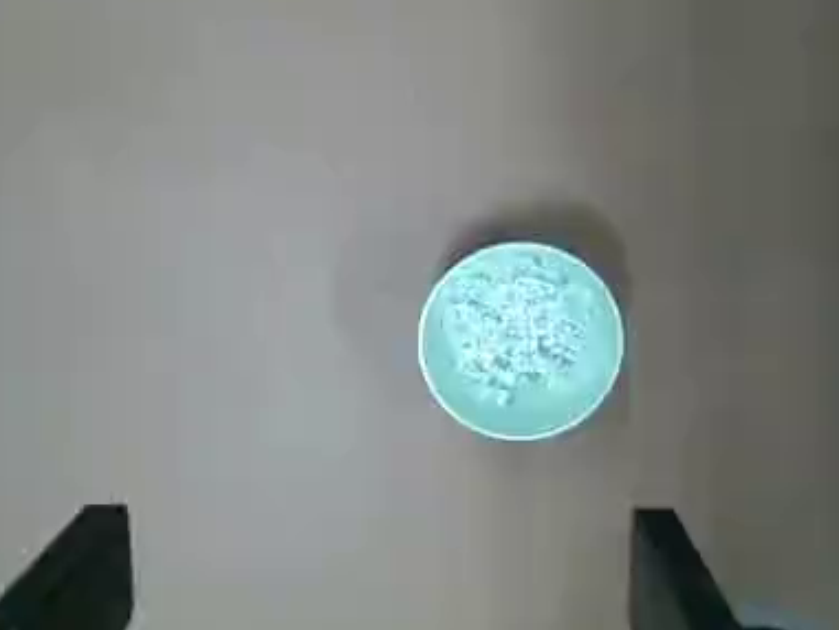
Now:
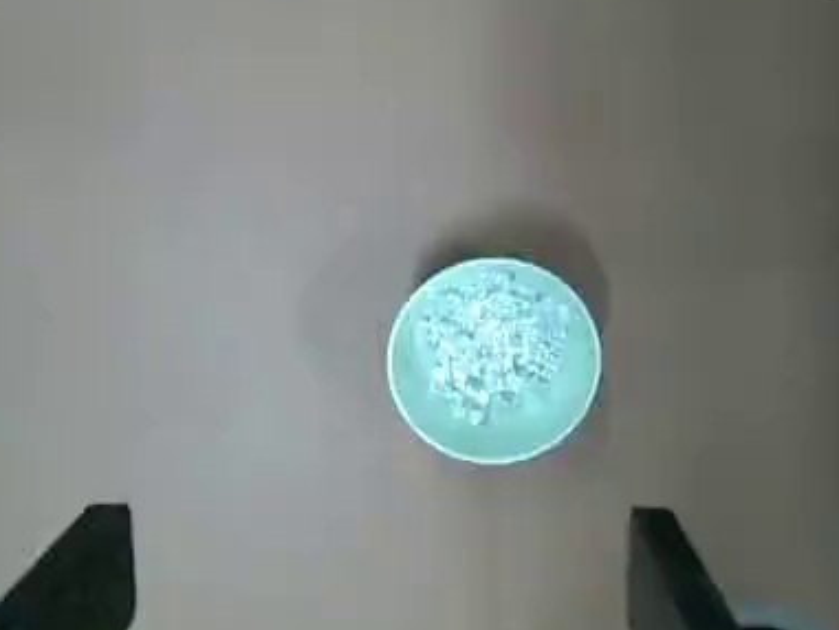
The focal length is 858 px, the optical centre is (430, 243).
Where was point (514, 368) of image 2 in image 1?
[539, 350]
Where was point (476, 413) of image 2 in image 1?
[503, 392]
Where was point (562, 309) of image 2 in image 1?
[586, 293]
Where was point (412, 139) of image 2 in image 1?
[443, 130]
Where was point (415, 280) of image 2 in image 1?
[443, 265]
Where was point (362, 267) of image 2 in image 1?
[394, 253]
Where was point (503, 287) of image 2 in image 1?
[529, 271]
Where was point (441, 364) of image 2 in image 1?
[469, 345]
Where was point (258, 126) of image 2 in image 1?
[296, 118]
